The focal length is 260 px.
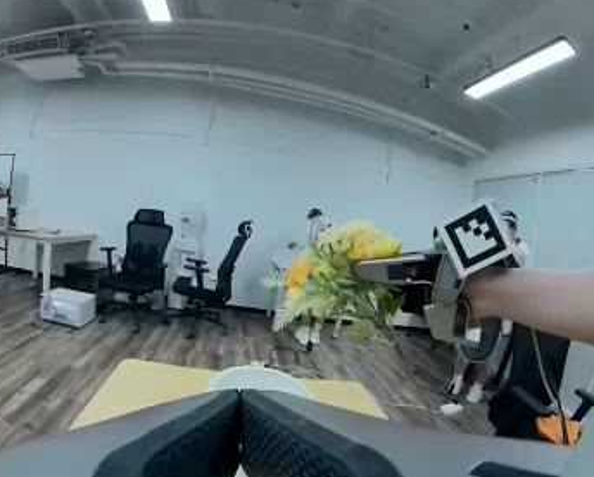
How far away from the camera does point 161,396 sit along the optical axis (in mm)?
437

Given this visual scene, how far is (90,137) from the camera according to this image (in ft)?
9.75

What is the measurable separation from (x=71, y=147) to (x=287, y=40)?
11.172 feet

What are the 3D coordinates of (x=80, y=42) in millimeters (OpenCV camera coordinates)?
(-2641, -2722, 2278)

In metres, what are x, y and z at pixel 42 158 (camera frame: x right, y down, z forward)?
(-3.777, -1.370, 2.768)

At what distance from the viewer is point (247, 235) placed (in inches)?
111.22

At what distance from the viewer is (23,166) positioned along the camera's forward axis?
267.6cm

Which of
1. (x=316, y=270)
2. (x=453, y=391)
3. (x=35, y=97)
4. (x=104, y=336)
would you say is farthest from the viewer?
(x=35, y=97)

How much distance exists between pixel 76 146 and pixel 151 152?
1227 millimetres

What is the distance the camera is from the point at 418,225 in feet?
13.63

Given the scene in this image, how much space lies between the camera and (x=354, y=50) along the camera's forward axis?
3.19 metres

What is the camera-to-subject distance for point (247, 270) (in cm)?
352.4

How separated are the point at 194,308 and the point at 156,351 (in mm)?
1014

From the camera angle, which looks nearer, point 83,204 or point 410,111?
point 83,204

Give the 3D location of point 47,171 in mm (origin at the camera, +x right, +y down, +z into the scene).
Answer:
(-3661, -1129, 2797)

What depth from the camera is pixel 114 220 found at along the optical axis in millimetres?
3072

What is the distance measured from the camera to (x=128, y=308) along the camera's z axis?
244.5 cm

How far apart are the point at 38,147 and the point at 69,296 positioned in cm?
282.6

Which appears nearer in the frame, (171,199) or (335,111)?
(171,199)

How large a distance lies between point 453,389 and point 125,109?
5.29 metres

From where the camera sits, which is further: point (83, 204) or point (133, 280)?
point (83, 204)

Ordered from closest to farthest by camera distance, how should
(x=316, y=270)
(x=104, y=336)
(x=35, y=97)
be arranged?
1. (x=316, y=270)
2. (x=104, y=336)
3. (x=35, y=97)

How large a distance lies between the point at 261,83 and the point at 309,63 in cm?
94.6
